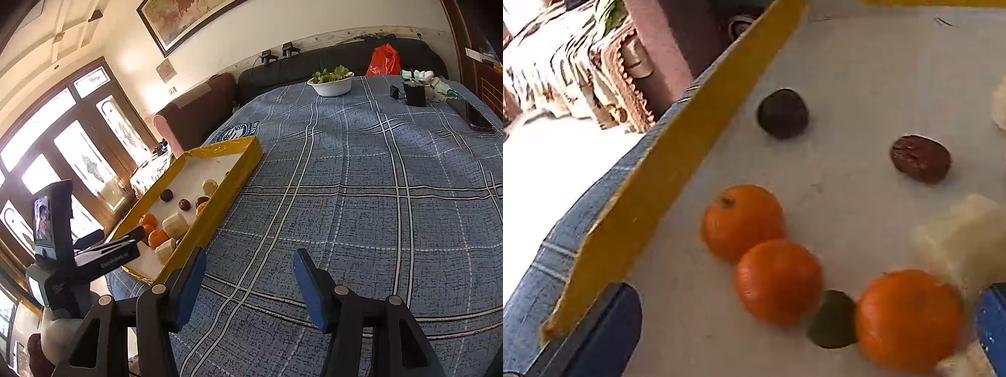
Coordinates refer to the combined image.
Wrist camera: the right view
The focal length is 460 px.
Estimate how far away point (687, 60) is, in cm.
141.9
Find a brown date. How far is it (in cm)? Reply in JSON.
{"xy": [921, 159], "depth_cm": 21.0}
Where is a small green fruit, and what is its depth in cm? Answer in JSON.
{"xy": [833, 320], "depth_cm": 15.8}
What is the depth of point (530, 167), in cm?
190.6
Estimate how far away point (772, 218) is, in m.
0.200
